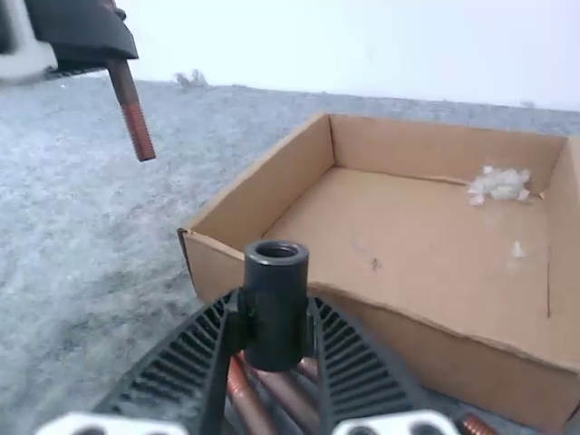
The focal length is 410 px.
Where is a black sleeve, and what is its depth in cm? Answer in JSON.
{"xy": [275, 303], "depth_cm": 11.2}
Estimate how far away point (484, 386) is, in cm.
13.2
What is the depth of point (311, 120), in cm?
26.7
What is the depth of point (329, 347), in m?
0.098
